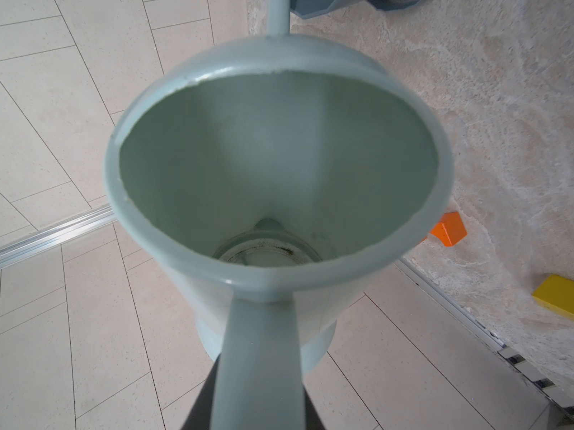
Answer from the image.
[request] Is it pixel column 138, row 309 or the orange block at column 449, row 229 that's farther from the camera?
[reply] pixel column 138, row 309
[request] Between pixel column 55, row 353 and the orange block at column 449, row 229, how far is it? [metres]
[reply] 0.613
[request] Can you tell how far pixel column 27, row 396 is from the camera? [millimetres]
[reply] 307
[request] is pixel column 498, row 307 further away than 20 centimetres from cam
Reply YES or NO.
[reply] YES.
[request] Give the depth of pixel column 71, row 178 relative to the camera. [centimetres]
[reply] 46.4
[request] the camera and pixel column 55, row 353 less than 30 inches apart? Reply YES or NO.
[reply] YES.
